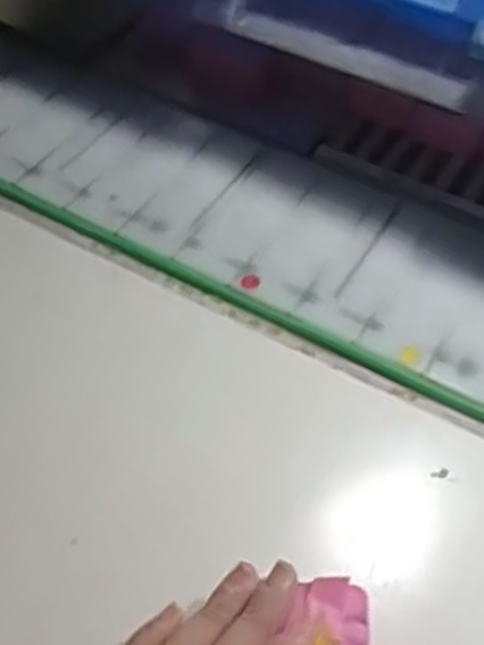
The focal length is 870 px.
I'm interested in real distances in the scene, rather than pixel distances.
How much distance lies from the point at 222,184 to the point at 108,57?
140 mm

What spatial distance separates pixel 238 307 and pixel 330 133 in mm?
158

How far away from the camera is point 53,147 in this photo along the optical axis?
55.2cm

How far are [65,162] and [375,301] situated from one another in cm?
21.4

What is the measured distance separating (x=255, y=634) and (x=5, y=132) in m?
0.36

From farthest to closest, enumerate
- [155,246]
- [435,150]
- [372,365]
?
[435,150], [155,246], [372,365]

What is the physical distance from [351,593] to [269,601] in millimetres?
36

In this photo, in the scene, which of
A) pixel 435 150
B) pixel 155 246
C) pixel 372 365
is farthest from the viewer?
pixel 435 150

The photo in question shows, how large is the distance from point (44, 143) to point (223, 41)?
0.437ft

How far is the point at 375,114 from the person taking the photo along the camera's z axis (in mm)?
565

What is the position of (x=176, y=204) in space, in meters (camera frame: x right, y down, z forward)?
(-0.038, -0.069, 0.512)

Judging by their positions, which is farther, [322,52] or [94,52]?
[94,52]

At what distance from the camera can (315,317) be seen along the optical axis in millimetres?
460

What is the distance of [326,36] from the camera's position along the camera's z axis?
45.7 centimetres

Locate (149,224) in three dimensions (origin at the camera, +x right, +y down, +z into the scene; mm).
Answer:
(-53, -57, 505)

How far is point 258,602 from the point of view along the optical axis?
34.9 centimetres

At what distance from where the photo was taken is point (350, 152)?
1.837 ft

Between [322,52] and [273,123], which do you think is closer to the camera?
[322,52]

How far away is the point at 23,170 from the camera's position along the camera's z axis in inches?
21.05

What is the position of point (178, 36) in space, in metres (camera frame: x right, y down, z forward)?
(-0.042, -0.189, 0.566)

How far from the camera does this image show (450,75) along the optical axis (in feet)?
1.41

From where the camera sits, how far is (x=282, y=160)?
0.54 m

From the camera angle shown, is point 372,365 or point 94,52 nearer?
point 372,365
